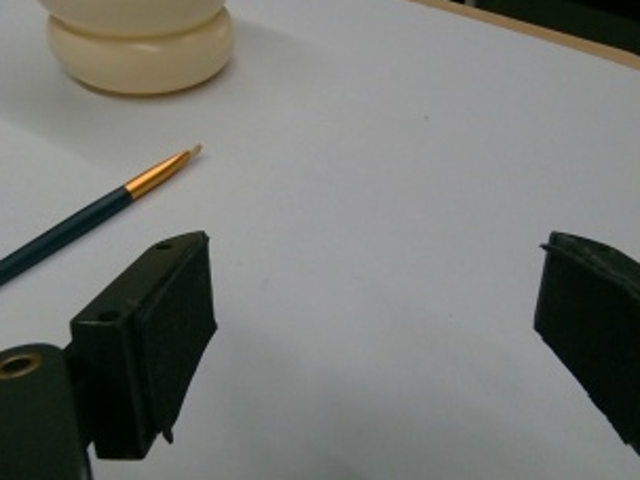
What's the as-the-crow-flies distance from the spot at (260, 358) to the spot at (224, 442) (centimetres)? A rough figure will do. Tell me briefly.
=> The estimated distance from the spot at (224, 442) to the spot at (260, 358) is 3cm.
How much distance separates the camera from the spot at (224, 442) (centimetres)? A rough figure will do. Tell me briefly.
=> From the lens, the spot at (224, 442) is about 14cm away.
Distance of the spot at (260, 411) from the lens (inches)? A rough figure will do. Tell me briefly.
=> The range from the camera to the spot at (260, 411) is 6in.
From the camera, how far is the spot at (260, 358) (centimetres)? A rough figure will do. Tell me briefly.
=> The camera is separated from the spot at (260, 358) by 16cm.
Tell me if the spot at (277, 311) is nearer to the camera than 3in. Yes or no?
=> No
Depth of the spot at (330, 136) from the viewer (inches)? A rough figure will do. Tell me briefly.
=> The spot at (330, 136) is at a depth of 10in.
